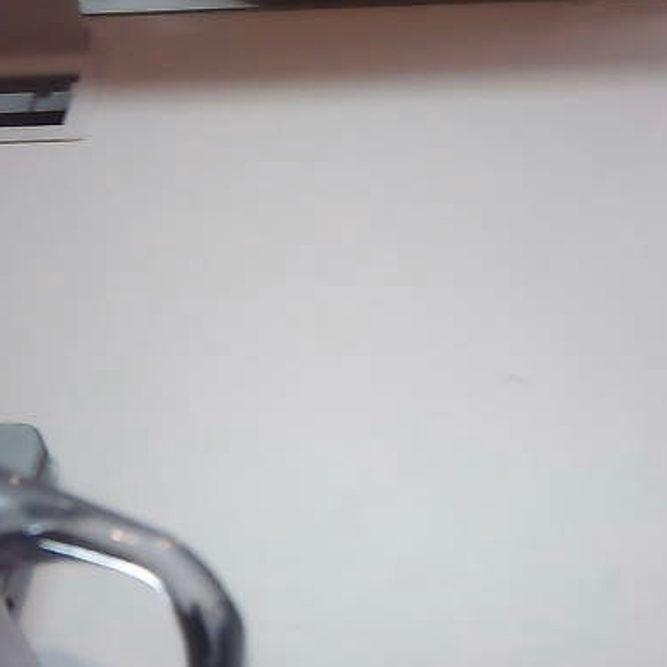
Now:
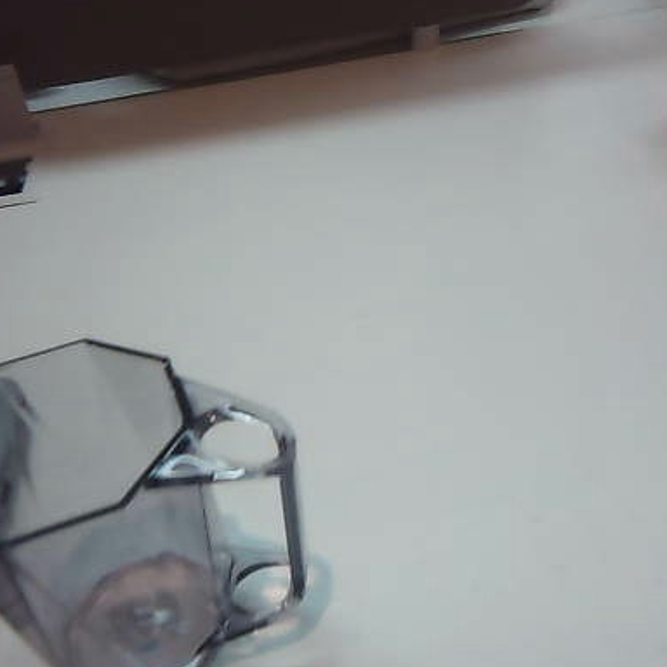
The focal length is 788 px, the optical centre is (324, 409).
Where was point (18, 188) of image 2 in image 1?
[58, 117]
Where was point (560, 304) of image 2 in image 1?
out of view
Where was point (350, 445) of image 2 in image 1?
[517, 600]
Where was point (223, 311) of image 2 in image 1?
[329, 345]
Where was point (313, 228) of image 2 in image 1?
[448, 235]
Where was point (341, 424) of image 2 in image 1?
[502, 561]
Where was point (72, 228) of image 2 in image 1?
[127, 186]
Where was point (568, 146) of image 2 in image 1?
out of view
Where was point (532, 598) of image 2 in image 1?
out of view
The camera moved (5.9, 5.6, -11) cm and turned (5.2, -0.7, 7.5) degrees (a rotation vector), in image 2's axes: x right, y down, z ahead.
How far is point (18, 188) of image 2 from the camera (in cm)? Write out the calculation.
Same point in image 1: (58, 117)
Lens distortion: small
With the camera's turn undone = (58, 117) rotated by (-5.2, 0.7, -7.5) degrees = (45, 232)
Disparity in y = 232 - 188 = 44 px
Pixels from centre = 232 - 409 = -177 px
Depth = (focal length * move down - pixels from centre * move ahead) / disparity = (788 * 5.6 - (-177) * (-11)) / 44 = (4412.8 - 1947) / 44 = 2465.8 / 44 = 56.0 cm
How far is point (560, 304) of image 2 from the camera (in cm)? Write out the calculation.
Same point in image 1: out of view, so can't triangulate
Estimated depth ~ 39.9 cm
